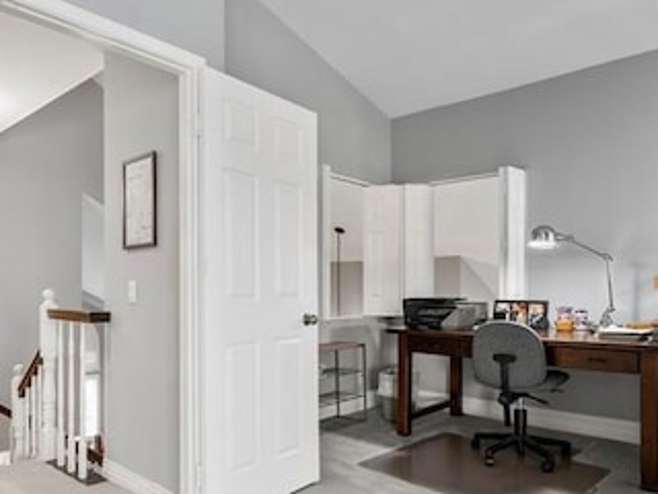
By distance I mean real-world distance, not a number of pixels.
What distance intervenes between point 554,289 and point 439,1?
2.12 meters

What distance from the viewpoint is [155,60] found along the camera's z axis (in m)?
2.33

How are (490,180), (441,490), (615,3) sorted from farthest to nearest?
(490,180), (615,3), (441,490)

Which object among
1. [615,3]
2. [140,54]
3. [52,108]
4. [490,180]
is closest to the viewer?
[140,54]

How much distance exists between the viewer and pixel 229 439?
2.38 m

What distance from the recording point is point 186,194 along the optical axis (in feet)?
7.81

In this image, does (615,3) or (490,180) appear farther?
(490,180)

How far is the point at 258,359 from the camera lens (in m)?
2.56

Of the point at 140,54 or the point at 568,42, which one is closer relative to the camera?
the point at 140,54

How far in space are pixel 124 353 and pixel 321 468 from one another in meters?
1.31

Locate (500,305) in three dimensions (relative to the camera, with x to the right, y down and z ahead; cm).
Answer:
(121, 43, 379)

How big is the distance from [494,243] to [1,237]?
4.68m

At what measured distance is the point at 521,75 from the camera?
13.7 ft

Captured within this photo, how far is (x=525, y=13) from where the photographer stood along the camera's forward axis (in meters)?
3.61

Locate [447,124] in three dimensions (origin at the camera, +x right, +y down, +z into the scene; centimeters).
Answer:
(100, -100, 471)

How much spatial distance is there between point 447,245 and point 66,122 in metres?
3.65

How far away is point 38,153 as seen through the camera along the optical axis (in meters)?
5.33

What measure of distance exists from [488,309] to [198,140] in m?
2.74

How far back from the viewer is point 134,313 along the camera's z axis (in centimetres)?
276

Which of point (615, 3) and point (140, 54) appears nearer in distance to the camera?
point (140, 54)

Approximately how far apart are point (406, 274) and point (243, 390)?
7.72 feet

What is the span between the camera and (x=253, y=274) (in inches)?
101

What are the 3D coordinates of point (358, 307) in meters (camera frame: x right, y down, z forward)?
(0.26, 0.54, 4.63)
